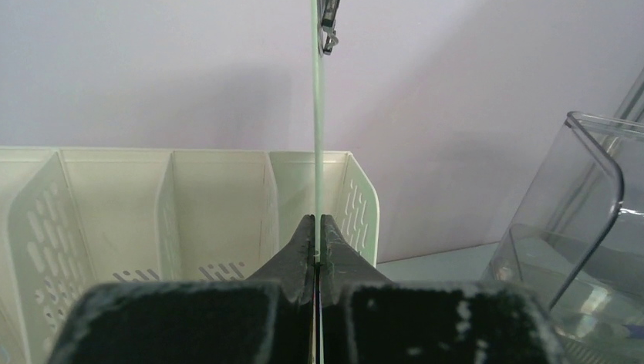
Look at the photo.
- What's the depth to the point at <345, 171>?
- 32.0 centimetres
- What's the depth to the point at <272, 19>?
- 33.1 centimetres
- What's the depth to the point at <124, 110>?
- 32.8 centimetres
- What's the depth to the point at <544, 349>?
- 3.0 centimetres
